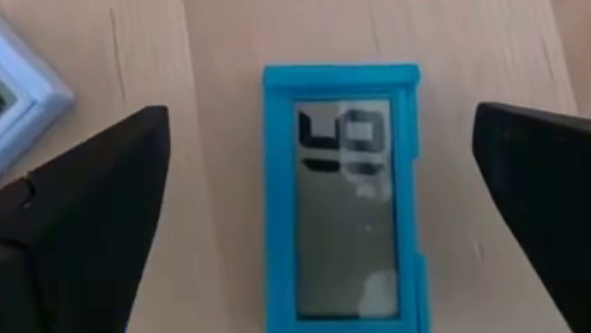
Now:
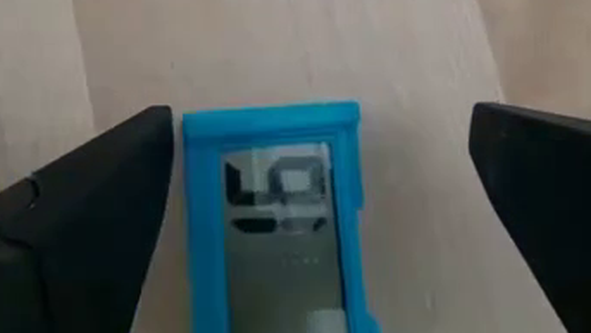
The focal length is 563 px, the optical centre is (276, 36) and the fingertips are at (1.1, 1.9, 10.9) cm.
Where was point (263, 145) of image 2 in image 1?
[331, 98]
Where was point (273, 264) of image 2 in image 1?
[335, 200]
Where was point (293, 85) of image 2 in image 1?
[363, 46]
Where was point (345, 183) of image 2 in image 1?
[403, 136]
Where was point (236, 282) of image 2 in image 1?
[303, 211]
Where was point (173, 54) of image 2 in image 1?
[259, 14]
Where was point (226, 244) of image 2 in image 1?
[296, 179]
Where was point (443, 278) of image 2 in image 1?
[493, 229]
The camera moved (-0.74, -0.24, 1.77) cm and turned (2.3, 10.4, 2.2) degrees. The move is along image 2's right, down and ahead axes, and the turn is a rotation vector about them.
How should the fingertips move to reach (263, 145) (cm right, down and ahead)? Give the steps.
Match in image 1: (331, 98)
Lens distortion: small
Without the rotation = (331, 98) rotated by (-2.3, -10.4, -2.2) degrees = (231, 121)
Parallax in x = 231 − 263 = -32 px
Pixels from centre = 231 − 276 = -45 px
Depth = (focal length × move right − pixels from centre × move ahead) ÷ parallax = (563 × (-0.74) − (-45) × 1.77) ÷ (-32) = (-416.62 − (-79.65)) ÷ (-32) = -336.97 ÷ (-32) = 10.5 cm
Right of the camera = (x − centre x) × depth ÷ focal length = (263 − 276) × 10.5 ÷ 563 = -0.2 cm
Down from the camera = (y − centre y) × depth ÷ focal length = (145 − 36) × 10.5 ÷ 563 = 2.0 cm
Offset = (right, down, depth) − fingertips = (-0.2, 2.0, 10.5) − (1.1, 1.9, 10.9) = (-1.3, 0.1, -0.4) cm
Is that point where the fingertips would close? yes
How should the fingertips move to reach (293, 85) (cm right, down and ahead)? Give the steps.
Match in image 1: (363, 46)
Lens distortion: small
Without the rotation = (363, 46) rotated by (-2.3, -10.4, -2.2) degrees = (261, 67)
Parallax in x = 261 − 293 = -32 px
Pixels from centre = 261 − 276 = -15 px
Depth = (focal length × move right − pixels from centre × move ahead) ÷ parallax = (563 × (-0.74) − (-15) × 1.77) ÷ (-32) = (-416.62 − (-26.55)) ÷ (-32) = -390.07 ÷ (-32) = 12.2 cm
Right of the camera = (x − centre x) × depth ÷ focal length = (293 − 276) × 12.2 ÷ 563 = 0.4 cm
Down from the camera = (y − centre y) × depth ÷ focal length = (85 − 36) × 12.2 ÷ 563 = 1.1 cm
Offset = (right, down, depth) − fingertips = (0.4, 1.1, 12.2) − (1.1, 1.9, 10.9) = (-0.7, -0.8, 1.3) cm
Is that point where the fingertips would close? maybe
